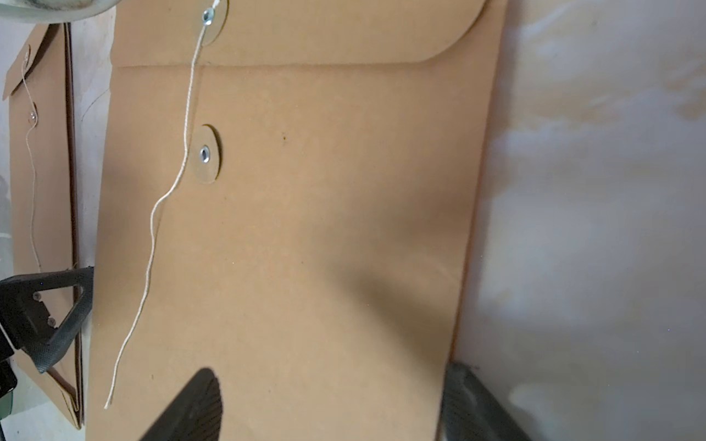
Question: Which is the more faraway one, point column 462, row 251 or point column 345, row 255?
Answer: Point column 345, row 255.

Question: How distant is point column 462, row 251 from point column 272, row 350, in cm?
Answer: Approximately 8.4 centimetres.

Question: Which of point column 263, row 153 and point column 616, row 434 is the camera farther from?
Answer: Point column 263, row 153.

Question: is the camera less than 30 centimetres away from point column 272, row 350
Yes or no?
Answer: Yes.

